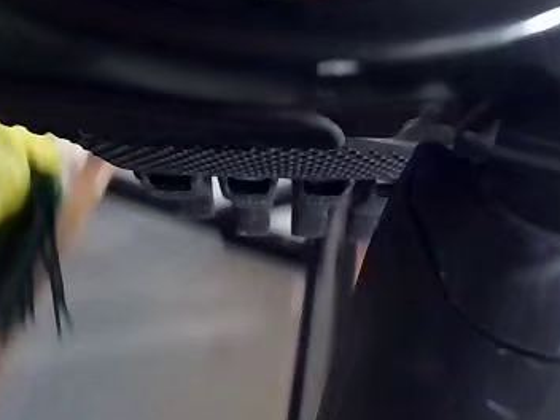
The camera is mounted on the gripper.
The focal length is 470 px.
What's the distance to the surface at (398, 366) from the camera position? -> The depth is 57 mm.
how about the surface at (451, 274), is it farther than 80 mm from the camera -> no
How far away does the surface at (423, 272) sit from the point where this was shot? -> 55 mm or so.
The surface at (398, 366) from the surface at (423, 272), distance? -> Just about 13 mm.
Please compute the straight-line distance between the surface at (77, 31) and the surface at (451, 274). -> roughly 45 mm
How far is the surface at (379, 409) from where the picture was taken? -> I'd estimate 58 mm.
Can you tell how far the surface at (77, 31) is from the camera? -> 49 mm.
